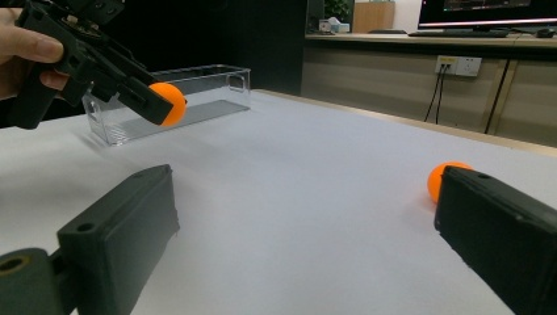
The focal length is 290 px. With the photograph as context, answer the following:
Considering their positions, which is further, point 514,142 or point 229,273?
point 514,142

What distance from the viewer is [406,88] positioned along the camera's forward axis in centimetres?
149.3

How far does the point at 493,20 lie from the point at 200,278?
1.797 meters

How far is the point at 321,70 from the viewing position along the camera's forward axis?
5.980ft

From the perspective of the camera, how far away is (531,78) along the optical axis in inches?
45.46

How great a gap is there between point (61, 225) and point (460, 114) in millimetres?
1572

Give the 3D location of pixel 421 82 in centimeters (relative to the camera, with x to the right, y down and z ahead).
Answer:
(72.3, -38.0, 143.7)

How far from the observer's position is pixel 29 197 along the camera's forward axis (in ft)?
0.898

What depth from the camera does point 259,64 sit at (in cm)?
113.7

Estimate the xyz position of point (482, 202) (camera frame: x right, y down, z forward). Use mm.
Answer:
(49, 11, 68)

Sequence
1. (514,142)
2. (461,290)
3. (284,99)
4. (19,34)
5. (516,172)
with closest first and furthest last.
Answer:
(461,290) → (19,34) → (516,172) → (514,142) → (284,99)

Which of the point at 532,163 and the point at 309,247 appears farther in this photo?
the point at 532,163

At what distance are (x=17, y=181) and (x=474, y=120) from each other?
1597 millimetres

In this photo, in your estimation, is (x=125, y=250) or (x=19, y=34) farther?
(x=19, y=34)

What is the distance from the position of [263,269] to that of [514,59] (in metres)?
1.466

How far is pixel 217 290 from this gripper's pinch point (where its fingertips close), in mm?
109

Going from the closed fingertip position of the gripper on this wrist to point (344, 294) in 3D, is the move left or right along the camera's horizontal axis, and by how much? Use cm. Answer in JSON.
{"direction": "right", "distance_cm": 3.1}

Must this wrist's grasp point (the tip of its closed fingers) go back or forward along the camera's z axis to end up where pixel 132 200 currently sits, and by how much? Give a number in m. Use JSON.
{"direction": "back", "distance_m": 0.042}

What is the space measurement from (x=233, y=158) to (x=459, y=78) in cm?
137.6

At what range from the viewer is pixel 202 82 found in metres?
0.445

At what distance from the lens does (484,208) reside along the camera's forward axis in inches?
2.68

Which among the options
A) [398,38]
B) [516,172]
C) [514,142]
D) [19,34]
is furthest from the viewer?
[398,38]

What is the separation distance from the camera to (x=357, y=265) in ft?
0.627

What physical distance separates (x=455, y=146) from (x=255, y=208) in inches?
10.95

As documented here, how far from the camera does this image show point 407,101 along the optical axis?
1510mm

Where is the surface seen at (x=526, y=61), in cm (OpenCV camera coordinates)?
(100.6, -39.0, 115.0)

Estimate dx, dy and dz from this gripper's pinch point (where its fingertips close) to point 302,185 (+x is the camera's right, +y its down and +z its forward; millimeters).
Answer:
(16, 22, 174)
